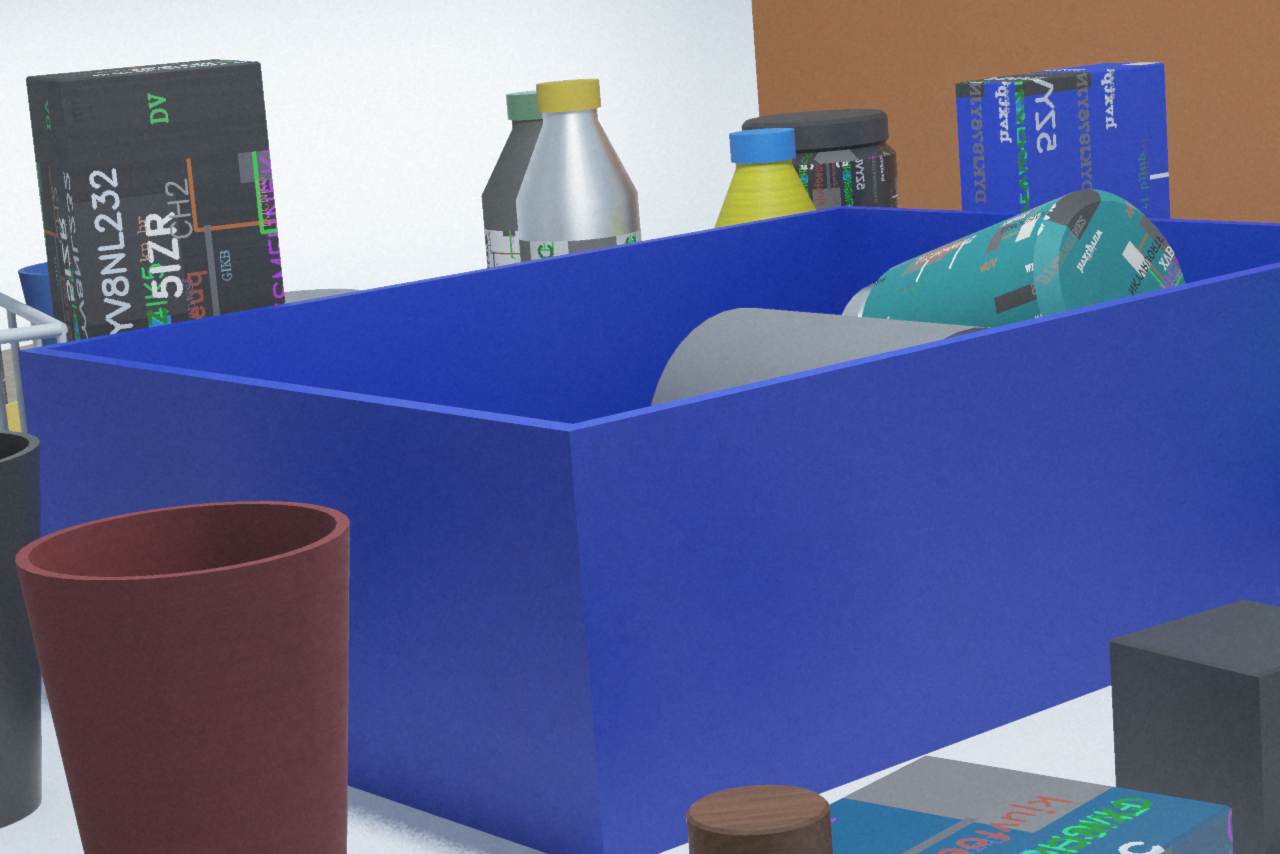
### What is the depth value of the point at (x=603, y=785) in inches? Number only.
27.4

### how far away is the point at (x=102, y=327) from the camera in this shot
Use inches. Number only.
37.6

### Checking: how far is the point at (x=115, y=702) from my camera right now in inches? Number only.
23.4

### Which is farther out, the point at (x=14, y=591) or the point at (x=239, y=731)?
point at (x=14, y=591)

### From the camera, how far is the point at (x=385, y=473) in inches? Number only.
29.4

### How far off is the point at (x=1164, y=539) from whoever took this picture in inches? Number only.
33.2

